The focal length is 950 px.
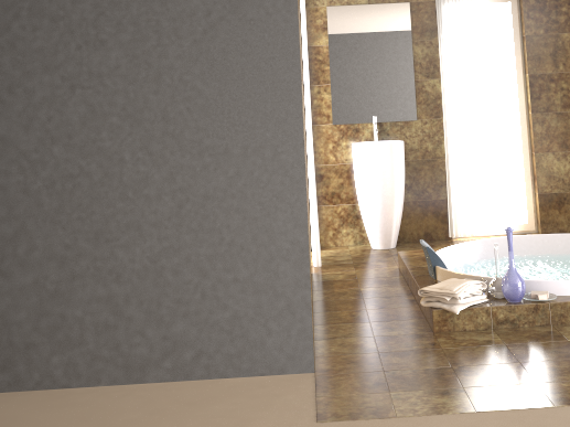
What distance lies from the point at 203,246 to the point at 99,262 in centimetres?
52

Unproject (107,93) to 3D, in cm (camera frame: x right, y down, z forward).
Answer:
(-91, -60, 492)

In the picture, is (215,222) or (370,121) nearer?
(215,222)

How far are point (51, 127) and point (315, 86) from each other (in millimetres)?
4067

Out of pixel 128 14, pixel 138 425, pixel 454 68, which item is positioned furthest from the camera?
pixel 454 68

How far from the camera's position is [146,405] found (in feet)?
15.6

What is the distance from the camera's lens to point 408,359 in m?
5.18

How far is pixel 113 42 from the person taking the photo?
489 cm

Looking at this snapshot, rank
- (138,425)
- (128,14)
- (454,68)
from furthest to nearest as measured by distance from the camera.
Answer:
1. (454,68)
2. (128,14)
3. (138,425)

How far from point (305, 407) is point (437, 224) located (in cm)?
450

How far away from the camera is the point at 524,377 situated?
4741mm

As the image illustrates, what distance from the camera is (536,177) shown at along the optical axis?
8.75 meters

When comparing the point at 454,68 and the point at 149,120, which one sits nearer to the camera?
the point at 149,120

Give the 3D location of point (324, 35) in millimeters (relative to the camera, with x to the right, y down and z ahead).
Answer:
(355, -1583, 8630)

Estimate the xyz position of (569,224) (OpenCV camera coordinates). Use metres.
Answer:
(2.55, 0.10, 8.78)

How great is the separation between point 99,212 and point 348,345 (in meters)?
1.54

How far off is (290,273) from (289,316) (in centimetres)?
21

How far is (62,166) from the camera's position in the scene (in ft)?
16.3

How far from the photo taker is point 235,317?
16.5 ft

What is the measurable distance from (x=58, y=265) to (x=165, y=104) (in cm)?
94

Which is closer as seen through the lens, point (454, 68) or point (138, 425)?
point (138, 425)

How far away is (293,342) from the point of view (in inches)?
199

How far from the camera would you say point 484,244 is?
7360 millimetres
